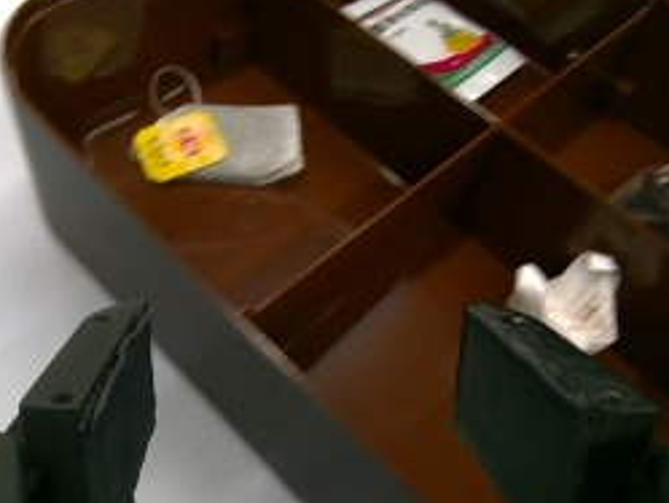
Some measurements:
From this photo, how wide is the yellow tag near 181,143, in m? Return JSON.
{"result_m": 0.03}

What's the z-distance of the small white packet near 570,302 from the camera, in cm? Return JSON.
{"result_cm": 19}

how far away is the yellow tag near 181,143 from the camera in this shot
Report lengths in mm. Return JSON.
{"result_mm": 229}

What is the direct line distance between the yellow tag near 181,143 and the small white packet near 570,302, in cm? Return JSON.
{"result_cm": 15}

